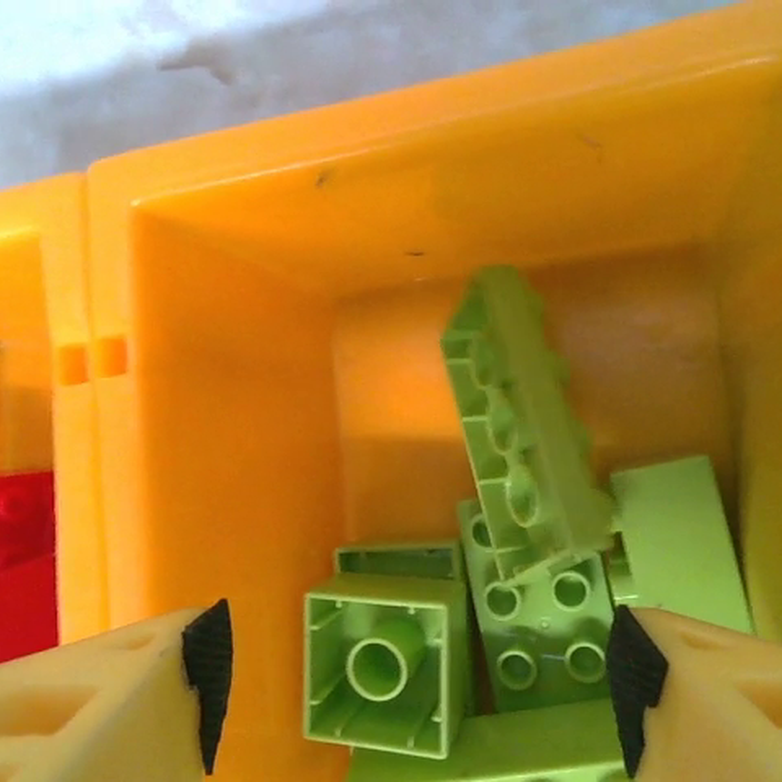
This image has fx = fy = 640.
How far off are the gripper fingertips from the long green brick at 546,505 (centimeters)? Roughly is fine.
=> 5
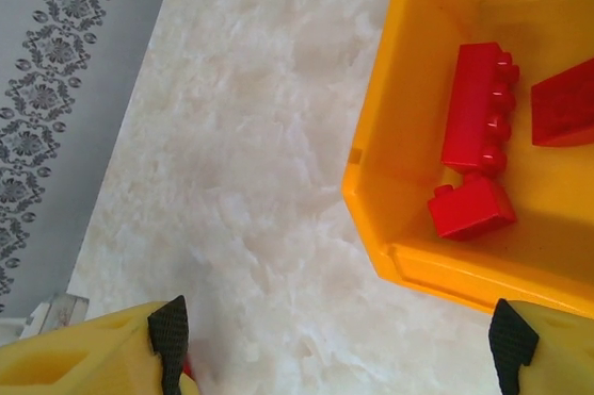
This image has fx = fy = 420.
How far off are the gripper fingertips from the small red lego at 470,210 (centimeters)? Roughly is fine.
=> 12
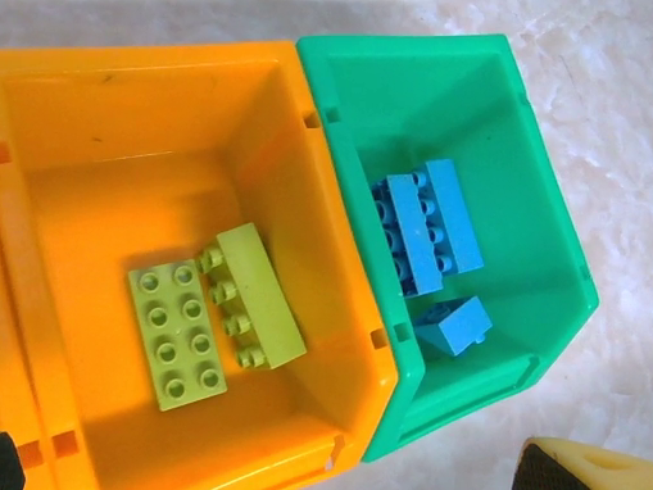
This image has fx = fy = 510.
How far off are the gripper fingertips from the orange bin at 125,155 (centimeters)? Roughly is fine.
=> 19
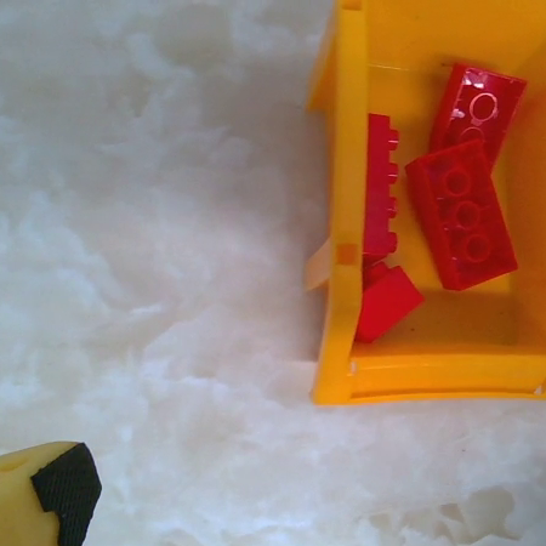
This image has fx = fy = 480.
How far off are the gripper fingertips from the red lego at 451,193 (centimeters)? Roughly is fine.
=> 16
